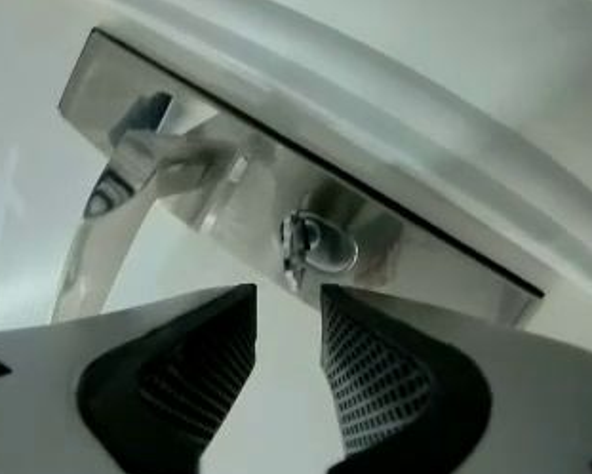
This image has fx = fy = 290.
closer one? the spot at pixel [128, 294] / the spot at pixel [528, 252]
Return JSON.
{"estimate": "spot at pixel [528, 252]"}
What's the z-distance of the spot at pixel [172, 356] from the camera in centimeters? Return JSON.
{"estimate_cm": 7.4}
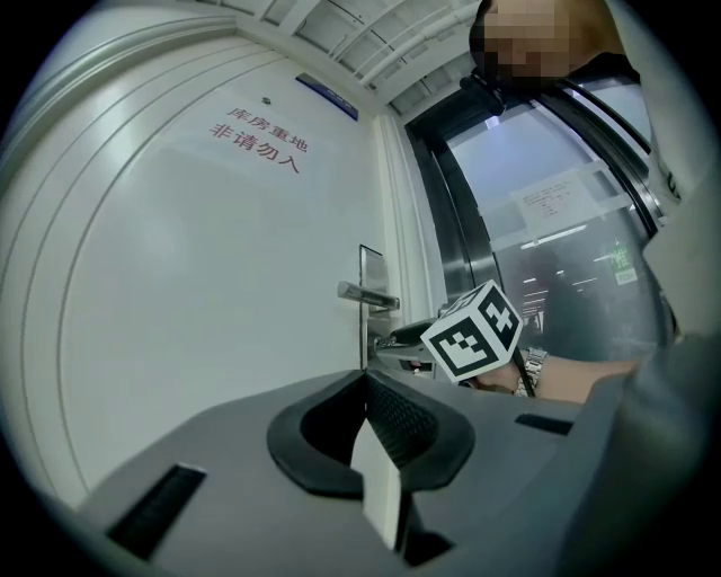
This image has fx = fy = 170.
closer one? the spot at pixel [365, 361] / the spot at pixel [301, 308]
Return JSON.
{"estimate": "spot at pixel [301, 308]"}
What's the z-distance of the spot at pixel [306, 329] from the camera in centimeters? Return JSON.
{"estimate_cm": 23.6}
